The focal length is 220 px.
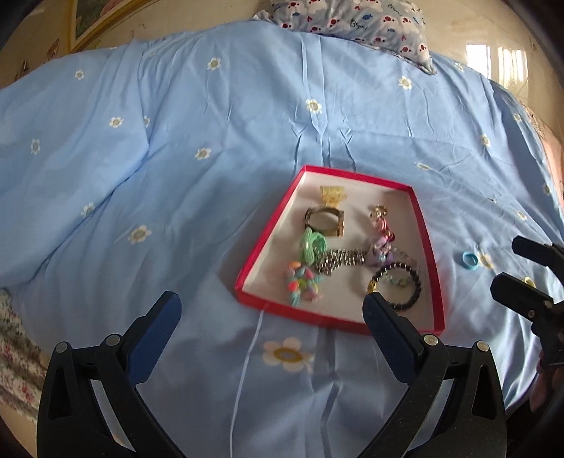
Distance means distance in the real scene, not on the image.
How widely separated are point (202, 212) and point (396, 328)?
1.140 feet

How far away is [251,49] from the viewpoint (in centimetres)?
45.4

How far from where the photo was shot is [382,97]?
0.479 meters

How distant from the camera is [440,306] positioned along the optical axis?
16.2 cm

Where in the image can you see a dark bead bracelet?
(400, 285)

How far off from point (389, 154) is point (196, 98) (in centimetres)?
57.1

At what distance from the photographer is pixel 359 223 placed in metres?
0.302

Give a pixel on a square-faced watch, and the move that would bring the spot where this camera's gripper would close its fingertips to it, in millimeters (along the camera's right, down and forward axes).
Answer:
[326, 221], offset (79, -50, 178)

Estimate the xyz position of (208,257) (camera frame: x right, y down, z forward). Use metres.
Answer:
(-0.081, 0.032, 0.266)

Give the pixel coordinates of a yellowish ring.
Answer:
[527, 281]

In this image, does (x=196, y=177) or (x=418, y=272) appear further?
(x=196, y=177)

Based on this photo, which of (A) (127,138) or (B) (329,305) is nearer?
(B) (329,305)

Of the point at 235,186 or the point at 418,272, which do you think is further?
the point at 235,186

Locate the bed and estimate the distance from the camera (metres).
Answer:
(212, 147), 0.557 metres

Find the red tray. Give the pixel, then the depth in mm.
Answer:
[428,247], 229 mm

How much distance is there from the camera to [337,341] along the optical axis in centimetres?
17.7

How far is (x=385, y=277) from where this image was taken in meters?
0.224

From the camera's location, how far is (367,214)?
318 millimetres

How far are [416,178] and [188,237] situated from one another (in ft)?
1.521

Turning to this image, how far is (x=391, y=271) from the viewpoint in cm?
22.8

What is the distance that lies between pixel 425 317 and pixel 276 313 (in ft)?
0.532

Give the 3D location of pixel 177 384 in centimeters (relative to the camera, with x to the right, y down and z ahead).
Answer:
(-8.2, 13.2, 14.1)

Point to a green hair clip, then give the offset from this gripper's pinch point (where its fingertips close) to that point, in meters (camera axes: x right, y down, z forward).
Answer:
(310, 243), offset (0.045, -0.022, 0.122)
